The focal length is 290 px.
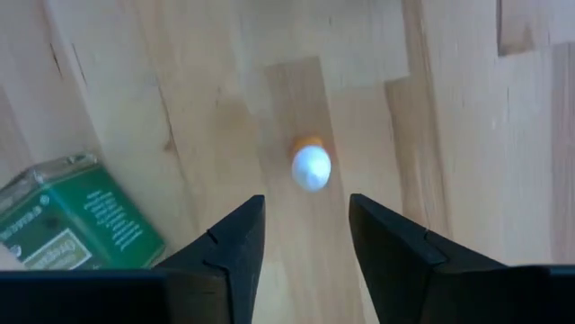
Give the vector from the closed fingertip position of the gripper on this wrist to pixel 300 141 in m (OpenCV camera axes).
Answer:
(-0.002, -0.029, 0.052)

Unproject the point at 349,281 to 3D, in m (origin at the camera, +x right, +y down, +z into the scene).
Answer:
(0.039, 0.075, 0.179)

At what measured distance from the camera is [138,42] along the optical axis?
0.505 ft

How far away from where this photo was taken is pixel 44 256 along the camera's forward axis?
140mm

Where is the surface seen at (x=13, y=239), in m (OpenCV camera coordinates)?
(-0.130, 0.038, 0.139)

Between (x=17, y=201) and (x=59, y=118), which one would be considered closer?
(x=17, y=201)

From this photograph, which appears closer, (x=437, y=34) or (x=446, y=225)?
(x=437, y=34)

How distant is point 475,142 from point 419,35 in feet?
0.210

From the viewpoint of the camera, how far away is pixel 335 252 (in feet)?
0.575

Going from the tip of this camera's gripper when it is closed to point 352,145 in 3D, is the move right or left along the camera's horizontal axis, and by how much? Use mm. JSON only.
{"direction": "right", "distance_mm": 26}

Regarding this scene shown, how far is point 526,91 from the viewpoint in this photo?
14.7 cm

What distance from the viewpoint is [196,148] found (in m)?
0.166

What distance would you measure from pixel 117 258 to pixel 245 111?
9.9 cm

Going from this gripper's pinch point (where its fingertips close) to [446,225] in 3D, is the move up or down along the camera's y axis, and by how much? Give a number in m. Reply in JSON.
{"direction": "down", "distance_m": 0.019}

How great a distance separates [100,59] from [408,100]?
0.547 ft

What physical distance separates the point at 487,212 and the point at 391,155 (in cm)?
6.5

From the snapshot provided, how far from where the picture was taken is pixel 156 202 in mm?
175

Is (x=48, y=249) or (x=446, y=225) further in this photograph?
(x=446, y=225)

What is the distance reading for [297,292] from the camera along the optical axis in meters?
0.184

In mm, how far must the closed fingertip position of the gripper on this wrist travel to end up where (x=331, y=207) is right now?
62

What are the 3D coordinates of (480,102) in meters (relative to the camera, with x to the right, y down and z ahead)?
(0.101, -0.030, 0.150)

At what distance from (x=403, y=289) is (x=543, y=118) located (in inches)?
5.56

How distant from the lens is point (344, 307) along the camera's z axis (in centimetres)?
18.4

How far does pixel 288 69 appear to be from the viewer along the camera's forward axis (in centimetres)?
15.3

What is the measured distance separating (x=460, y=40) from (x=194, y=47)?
13.5 cm
